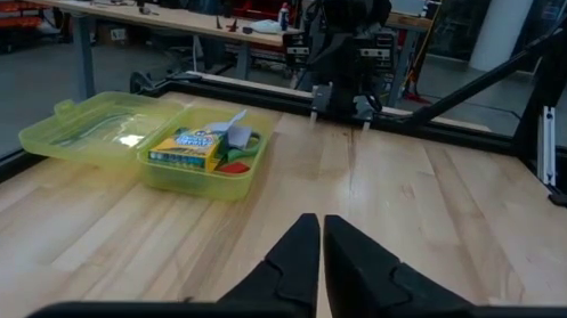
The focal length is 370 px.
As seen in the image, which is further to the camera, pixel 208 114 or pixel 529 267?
pixel 208 114

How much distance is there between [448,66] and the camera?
4977mm

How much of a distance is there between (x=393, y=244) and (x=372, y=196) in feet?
0.332

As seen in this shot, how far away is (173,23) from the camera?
7.365 feet

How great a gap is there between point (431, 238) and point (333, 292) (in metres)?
0.378

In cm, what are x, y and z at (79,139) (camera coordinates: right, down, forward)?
(-27.6, -2.6, 50.4)

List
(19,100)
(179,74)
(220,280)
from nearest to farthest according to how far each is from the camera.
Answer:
(220,280), (179,74), (19,100)

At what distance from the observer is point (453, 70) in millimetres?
4850

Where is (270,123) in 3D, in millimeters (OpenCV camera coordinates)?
(-20, -57, 601)

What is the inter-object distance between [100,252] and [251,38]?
1.928m

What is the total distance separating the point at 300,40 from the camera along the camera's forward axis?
595 millimetres

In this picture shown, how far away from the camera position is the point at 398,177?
1.845 feet

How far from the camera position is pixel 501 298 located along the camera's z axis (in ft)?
1.147

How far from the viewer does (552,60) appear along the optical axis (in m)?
0.643

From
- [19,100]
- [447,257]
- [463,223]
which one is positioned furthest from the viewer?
[19,100]

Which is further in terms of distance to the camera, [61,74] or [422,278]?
[61,74]

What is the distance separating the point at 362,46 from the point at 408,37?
72.49 inches

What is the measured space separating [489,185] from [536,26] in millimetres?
5261

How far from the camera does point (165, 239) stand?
1.180 ft

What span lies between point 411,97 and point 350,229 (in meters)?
3.860

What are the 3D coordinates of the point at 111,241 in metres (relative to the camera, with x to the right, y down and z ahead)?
(-0.162, 0.078, 0.348)

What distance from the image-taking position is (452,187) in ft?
1.816

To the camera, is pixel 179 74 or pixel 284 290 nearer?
pixel 284 290
